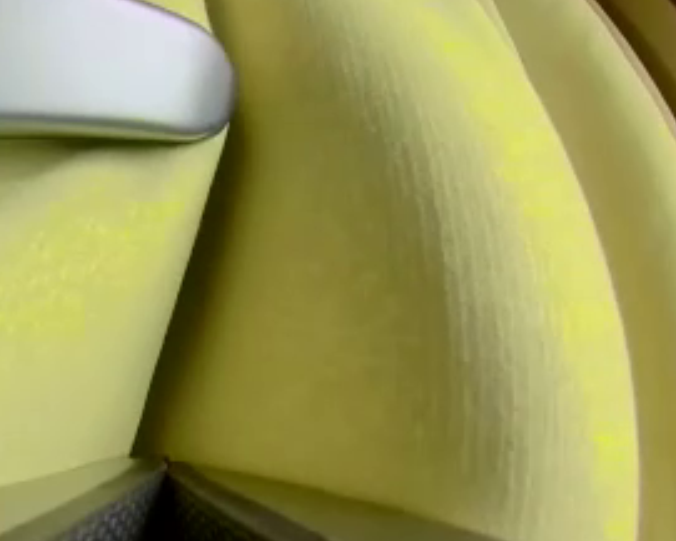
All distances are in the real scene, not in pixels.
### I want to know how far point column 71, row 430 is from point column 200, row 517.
4.5 centimeters

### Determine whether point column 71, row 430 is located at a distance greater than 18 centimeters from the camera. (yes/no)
no

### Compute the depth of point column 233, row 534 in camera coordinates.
7.7 centimeters

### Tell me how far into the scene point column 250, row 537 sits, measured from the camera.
7.2 centimeters

